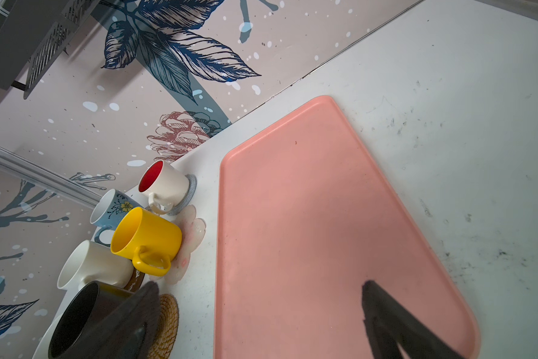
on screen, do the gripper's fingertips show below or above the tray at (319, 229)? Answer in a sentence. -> In the picture, the gripper's fingertips are below the tray at (319, 229).
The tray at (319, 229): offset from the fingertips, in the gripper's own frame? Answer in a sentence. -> The hand-frame displacement from the fingertips to the tray at (319, 229) is 8.1 centimeters right, 9.8 centimeters down and 15.1 centimeters forward.
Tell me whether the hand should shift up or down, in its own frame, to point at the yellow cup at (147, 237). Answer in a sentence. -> In the gripper's frame, the vertical direction toward the yellow cup at (147, 237) is down.
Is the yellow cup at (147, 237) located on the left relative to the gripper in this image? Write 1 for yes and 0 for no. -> 1
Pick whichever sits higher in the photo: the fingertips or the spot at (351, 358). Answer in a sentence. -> In the photo, the fingertips appear higher than the spot at (351, 358).
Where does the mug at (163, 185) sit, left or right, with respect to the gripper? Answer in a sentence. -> The mug at (163, 185) lies to the gripper's left.
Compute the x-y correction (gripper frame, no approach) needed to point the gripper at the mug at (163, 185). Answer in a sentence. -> The in-plane displacement from the gripper axis to the mug at (163, 185) amounts to 20.9 centimeters left and 13.5 centimeters down.
